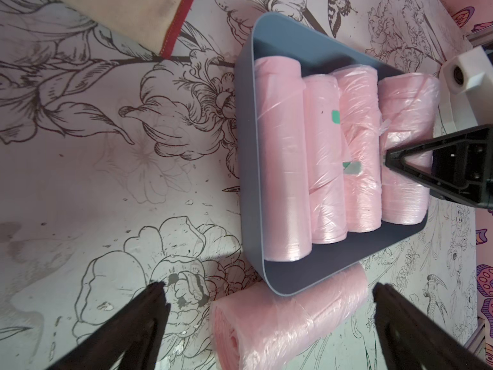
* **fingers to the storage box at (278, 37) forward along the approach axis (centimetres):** 13.2
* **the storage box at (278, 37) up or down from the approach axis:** up
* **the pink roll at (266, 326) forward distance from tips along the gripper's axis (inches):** 0.7
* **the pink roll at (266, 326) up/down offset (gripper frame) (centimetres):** 5.2 down
